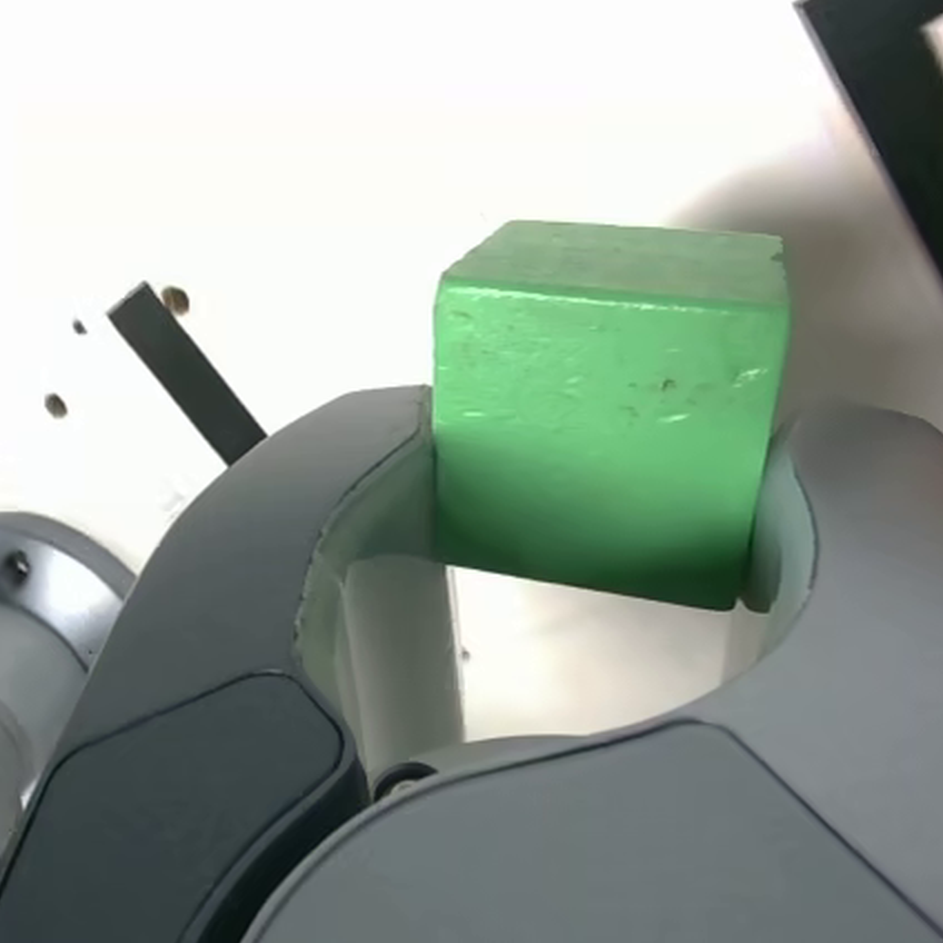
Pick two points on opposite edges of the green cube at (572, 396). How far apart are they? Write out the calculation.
Physical size ≈ 3.8 cm
Edge pixels: (434, 375), (770, 427)
Apparent size = √((770 - 434)² + (427 - 375)²) = 340 px
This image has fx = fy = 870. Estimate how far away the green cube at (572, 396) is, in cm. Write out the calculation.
Depth = focal length · physical size / apparent size = 870 · 3.8 / 340 = 9.7 cm
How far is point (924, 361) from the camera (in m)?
0.197
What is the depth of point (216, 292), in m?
0.243
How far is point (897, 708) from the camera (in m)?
0.062
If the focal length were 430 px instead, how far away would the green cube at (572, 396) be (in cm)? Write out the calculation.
Depth = focal length · physical size / apparent size = 430 · 3.8 / 340 = 4.8 cm
